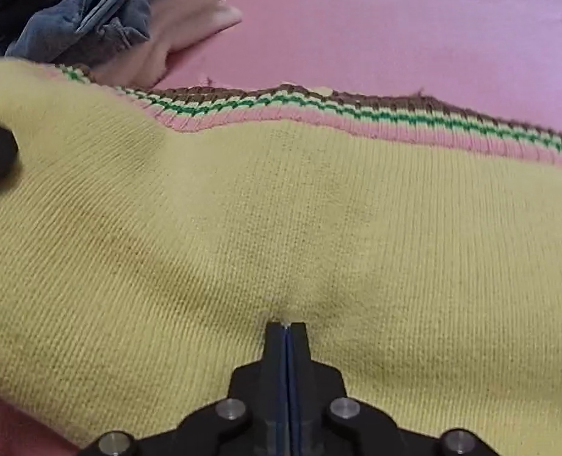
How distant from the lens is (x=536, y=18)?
0.354 metres

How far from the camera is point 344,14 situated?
35.1 centimetres

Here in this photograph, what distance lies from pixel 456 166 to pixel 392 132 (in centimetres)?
3.2

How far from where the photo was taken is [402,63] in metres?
0.254

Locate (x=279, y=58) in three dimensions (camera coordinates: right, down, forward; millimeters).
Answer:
(-2, -137, 280)

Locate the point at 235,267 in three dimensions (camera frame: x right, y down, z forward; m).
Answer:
(-0.014, 0.012, 0.114)

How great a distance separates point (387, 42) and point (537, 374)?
0.286 meters

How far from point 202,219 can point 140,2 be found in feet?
0.706

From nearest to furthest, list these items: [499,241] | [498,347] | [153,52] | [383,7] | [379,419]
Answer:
[379,419] → [498,347] → [499,241] → [153,52] → [383,7]

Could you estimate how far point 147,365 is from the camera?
94mm

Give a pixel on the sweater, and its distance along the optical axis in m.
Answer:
[343,244], 0.118 m

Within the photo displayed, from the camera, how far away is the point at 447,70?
0.793 feet

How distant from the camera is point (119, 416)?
0.280 ft

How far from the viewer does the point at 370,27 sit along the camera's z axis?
0.315 m

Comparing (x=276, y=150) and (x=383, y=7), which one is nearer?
(x=276, y=150)

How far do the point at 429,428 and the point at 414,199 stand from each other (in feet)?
0.258

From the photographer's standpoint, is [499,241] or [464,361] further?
[499,241]

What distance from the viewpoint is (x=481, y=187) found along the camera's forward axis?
0.132 m
